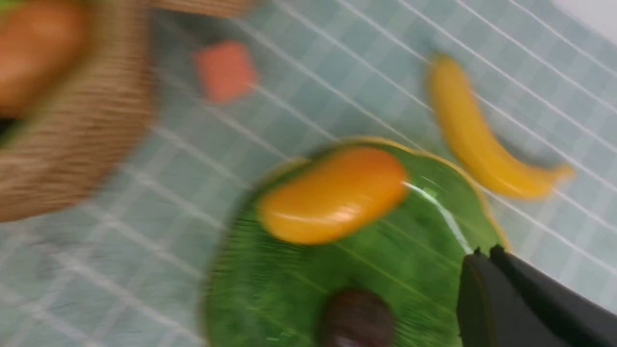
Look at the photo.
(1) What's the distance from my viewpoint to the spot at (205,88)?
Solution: 39.3 cm
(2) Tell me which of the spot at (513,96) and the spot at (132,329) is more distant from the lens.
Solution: the spot at (513,96)
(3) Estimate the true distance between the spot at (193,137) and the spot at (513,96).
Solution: 31.8 cm
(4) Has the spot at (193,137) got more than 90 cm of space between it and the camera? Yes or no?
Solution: no
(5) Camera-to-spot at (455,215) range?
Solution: 38.8 cm
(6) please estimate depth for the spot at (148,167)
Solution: 36.9 cm
